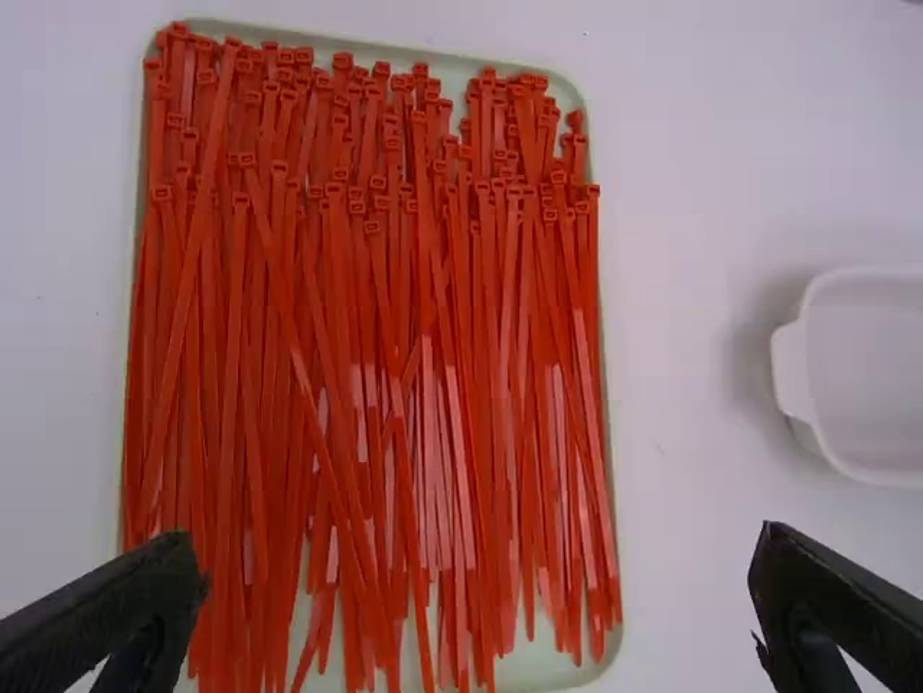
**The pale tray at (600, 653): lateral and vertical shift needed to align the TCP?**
right: 7.3 centimetres / down: 22.7 centimetres

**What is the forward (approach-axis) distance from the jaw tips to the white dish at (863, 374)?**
about 28.9 centimetres

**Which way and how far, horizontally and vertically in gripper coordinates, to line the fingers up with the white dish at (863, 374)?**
right: 28.4 centimetres / down: 12.2 centimetres

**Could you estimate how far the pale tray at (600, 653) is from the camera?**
about 32.4 centimetres

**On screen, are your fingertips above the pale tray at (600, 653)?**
yes

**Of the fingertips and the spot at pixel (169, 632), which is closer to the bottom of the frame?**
the spot at pixel (169, 632)

